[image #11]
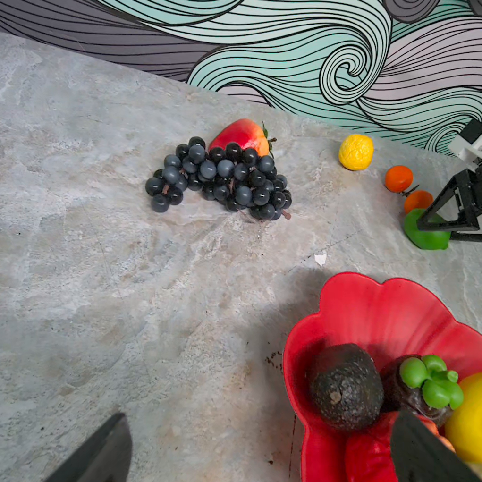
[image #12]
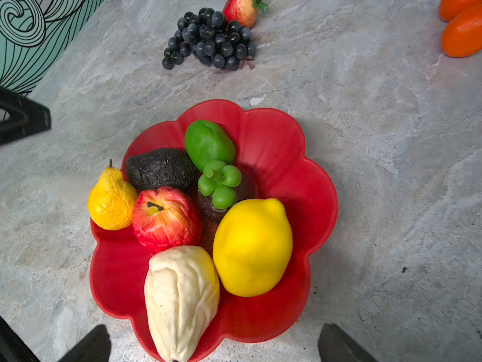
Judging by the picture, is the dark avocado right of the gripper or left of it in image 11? right
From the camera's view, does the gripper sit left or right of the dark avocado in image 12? right
